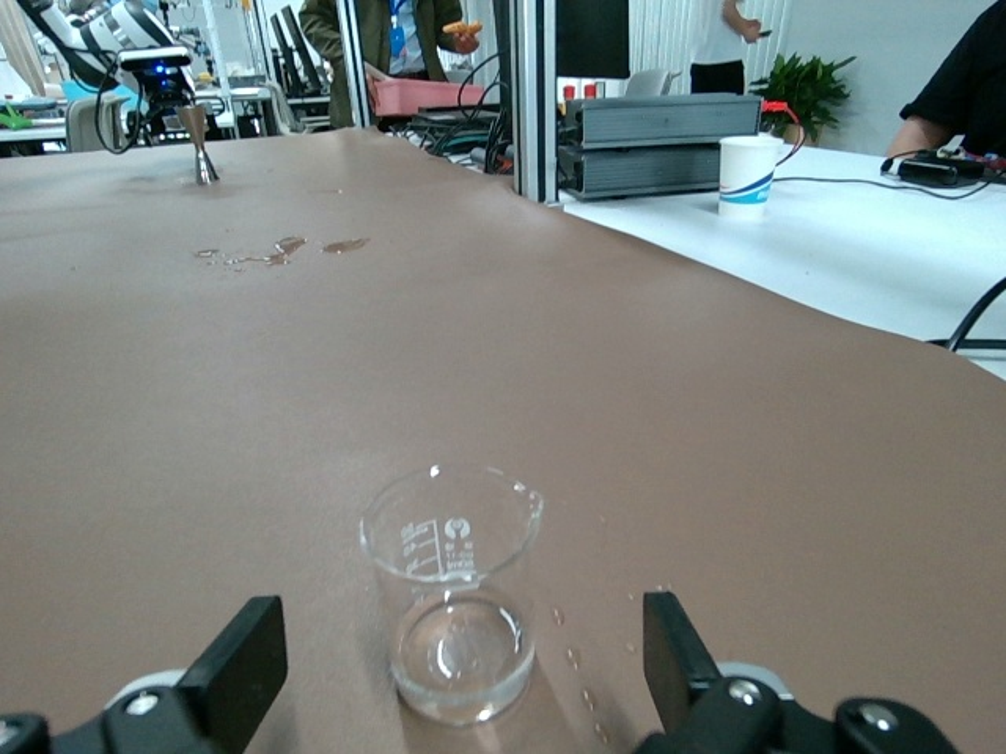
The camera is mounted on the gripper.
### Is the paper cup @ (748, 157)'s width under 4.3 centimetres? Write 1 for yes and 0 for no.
0

